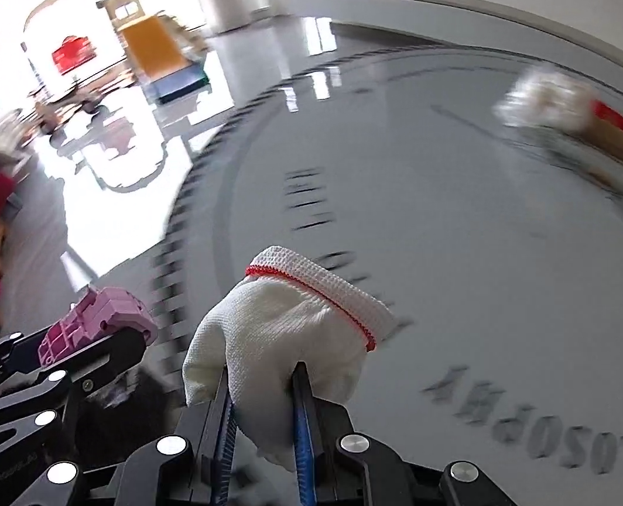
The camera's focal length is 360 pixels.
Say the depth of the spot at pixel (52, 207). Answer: Roughly 1257 millimeters.
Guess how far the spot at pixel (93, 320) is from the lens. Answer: Roughly 135 millimeters.
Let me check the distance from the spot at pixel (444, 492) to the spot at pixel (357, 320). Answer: Roughly 67 millimeters.
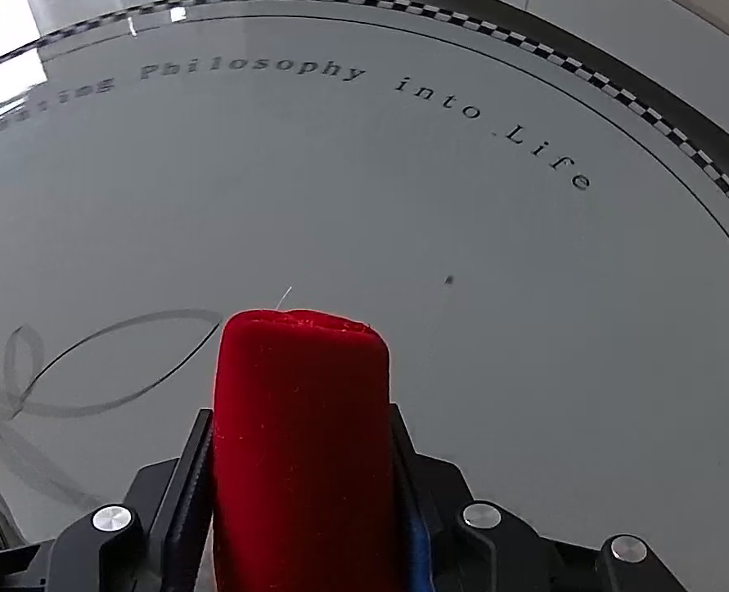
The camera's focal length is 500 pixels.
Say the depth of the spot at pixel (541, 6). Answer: Roughly 885 millimeters.
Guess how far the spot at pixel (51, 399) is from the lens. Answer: Roughly 167 millimeters.
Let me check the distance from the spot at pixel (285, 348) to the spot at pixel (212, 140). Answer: Roughly 200 millimeters.
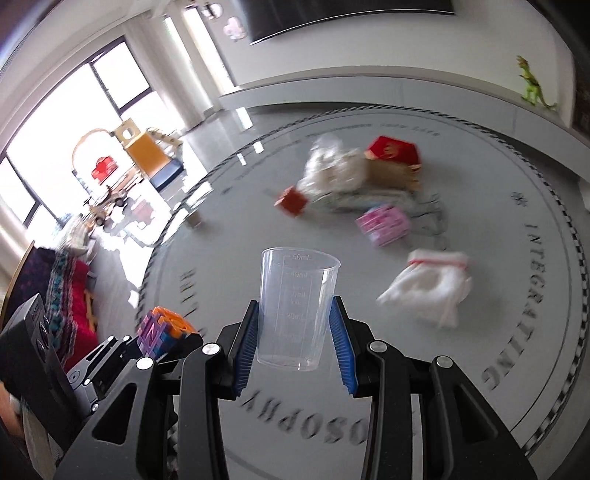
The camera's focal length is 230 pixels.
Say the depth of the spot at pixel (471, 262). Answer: Roughly 196 millimeters.
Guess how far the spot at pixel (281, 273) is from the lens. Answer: Roughly 109 millimeters.
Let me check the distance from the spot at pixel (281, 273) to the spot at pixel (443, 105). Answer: Roughly 1249 millimeters.
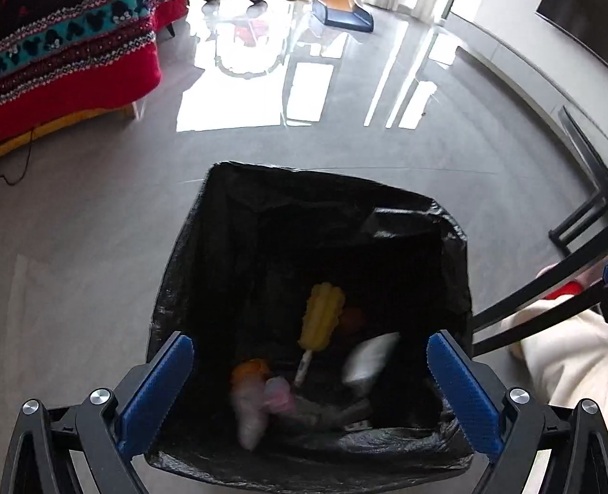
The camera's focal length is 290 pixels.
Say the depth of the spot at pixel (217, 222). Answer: Roughly 340 millimeters.
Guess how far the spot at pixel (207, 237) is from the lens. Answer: Roughly 325 millimeters.
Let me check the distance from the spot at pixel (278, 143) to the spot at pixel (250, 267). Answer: Roughly 416 millimeters.
